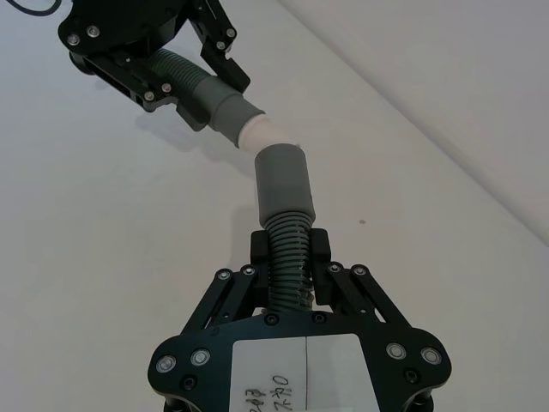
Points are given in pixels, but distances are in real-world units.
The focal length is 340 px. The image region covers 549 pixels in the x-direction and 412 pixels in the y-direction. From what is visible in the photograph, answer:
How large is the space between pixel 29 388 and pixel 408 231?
0.311 meters

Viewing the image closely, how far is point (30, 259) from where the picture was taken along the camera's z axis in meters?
0.231

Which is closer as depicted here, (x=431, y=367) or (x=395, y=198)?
(x=431, y=367)

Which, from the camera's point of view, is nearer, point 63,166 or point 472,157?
point 63,166

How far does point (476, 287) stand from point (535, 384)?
82mm

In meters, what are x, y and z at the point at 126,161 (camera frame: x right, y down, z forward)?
(-0.127, -0.037, 0.284)

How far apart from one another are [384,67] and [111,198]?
0.352 meters

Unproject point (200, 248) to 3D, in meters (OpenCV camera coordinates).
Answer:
(-0.058, 0.032, 0.257)

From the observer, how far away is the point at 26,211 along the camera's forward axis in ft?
0.812

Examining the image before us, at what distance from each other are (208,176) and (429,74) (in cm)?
28.5

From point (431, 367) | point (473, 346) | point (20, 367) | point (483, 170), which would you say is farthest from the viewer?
point (483, 170)

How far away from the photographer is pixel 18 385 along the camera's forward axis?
7.69 inches

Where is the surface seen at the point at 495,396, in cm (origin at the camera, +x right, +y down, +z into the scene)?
(17.0, 14.8, 25.8)

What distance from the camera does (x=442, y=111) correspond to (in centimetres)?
39.7

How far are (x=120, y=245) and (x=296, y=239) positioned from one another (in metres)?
0.152

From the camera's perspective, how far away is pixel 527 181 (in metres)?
0.357

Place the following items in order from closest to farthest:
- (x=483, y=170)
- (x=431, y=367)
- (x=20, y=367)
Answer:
1. (x=431, y=367)
2. (x=20, y=367)
3. (x=483, y=170)

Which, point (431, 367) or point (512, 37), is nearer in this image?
point (431, 367)

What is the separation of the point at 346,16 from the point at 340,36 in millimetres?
25

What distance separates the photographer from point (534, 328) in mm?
293

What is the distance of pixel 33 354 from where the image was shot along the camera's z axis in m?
0.204

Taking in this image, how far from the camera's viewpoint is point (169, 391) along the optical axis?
0.310 feet

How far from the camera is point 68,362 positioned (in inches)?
8.07
